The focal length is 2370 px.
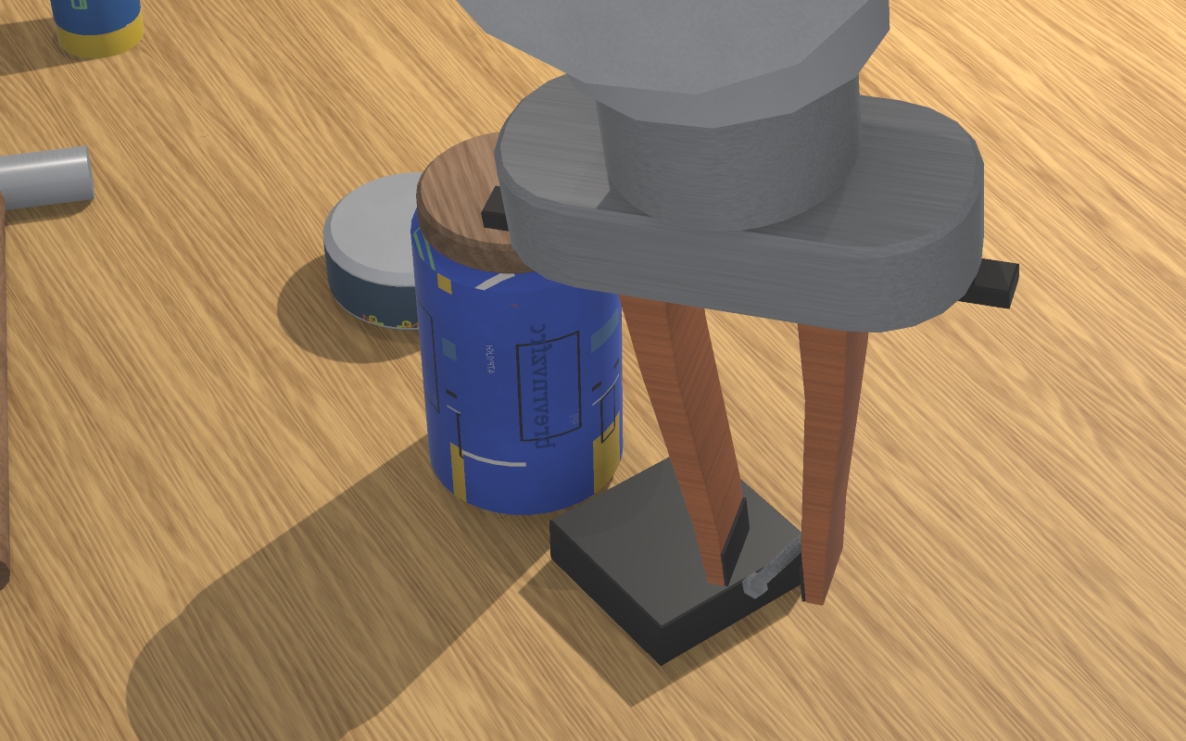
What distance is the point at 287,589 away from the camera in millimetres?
995

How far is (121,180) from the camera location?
1.209 m

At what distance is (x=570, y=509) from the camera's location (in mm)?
994

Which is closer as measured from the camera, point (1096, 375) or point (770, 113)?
point (770, 113)

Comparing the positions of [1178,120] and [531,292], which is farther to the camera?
[1178,120]

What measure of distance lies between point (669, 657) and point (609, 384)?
0.388ft

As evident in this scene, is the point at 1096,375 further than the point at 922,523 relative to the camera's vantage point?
Yes

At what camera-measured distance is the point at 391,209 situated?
44.48 inches

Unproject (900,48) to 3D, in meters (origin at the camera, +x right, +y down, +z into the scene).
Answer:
(0.167, -0.175, 1.286)

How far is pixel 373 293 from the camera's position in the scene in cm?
110.1

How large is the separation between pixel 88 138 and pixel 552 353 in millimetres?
388

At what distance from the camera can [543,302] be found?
940 millimetres

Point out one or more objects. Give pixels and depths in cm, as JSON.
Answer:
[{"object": "box", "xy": [662, 561], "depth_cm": 97.1}]

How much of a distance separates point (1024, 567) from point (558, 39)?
58.8 cm

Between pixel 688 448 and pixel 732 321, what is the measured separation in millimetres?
504

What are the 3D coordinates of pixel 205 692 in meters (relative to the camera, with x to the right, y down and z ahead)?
(-0.156, 0.129, 0.953)

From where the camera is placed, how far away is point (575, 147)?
559 millimetres

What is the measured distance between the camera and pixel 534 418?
0.980 m
